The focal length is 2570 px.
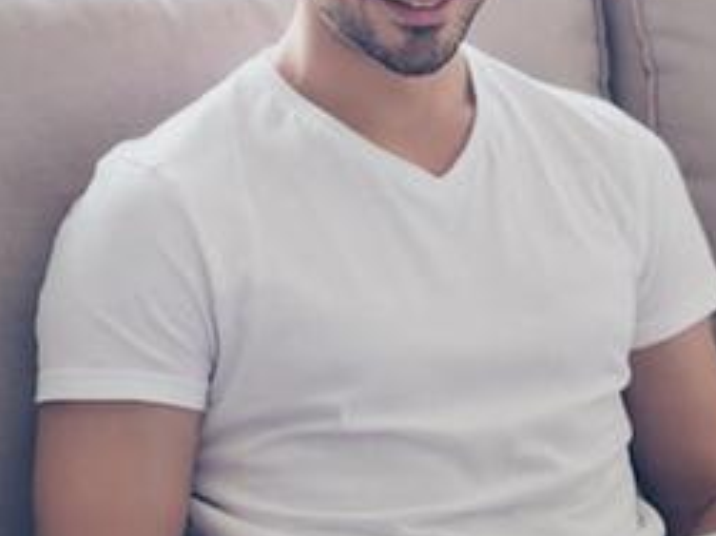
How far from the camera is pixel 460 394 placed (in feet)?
5.56

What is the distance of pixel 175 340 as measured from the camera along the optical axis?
162cm

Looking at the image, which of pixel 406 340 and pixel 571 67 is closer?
pixel 406 340

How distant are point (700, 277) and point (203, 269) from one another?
0.39 m

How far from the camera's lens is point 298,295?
1.65m

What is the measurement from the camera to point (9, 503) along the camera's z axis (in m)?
1.76

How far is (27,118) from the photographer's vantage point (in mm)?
1786

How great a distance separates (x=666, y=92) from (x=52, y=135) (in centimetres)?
48

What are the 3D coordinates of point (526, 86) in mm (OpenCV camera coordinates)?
(119, -128, 1818)

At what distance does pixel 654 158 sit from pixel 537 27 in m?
0.18

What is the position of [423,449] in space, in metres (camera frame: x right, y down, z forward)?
(0.04, 0.12, 1.68)

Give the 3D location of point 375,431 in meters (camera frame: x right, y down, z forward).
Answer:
(0.01, 0.11, 1.67)

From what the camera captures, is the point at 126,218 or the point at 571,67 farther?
the point at 571,67

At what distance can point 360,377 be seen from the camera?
5.45 ft

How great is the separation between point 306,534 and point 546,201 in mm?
287

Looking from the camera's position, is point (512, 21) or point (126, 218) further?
point (512, 21)

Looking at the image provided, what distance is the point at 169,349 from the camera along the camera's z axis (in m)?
1.62

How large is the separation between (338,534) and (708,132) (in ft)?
1.59

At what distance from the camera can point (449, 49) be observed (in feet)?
5.52

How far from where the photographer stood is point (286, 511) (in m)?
1.67

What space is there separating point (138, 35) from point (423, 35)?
0.84 feet
